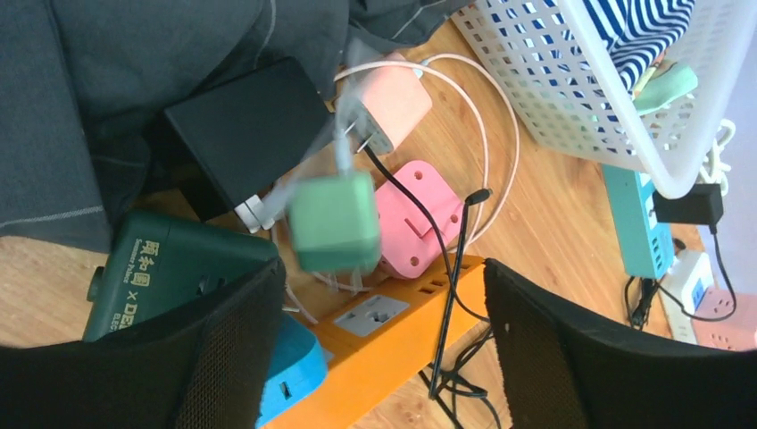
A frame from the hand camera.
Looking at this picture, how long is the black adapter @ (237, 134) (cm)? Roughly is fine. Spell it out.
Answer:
Eight centimetres.
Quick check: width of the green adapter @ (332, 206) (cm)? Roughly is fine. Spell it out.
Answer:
Four centimetres.
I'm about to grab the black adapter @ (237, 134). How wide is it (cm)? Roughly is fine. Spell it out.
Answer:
Four centimetres.
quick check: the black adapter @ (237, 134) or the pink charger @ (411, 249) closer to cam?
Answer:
The black adapter.
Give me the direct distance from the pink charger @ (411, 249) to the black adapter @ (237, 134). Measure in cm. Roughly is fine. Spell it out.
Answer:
Twelve centimetres.
